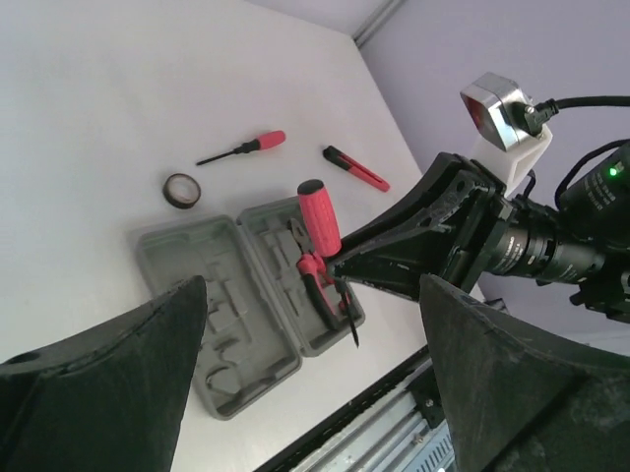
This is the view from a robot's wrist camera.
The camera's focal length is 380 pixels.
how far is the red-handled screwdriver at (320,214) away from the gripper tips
11.1cm
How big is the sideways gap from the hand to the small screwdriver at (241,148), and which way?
Left by 10.2cm
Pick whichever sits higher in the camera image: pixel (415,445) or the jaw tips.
The jaw tips
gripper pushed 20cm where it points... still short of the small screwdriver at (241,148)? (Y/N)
Y
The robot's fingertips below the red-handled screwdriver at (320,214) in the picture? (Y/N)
Y
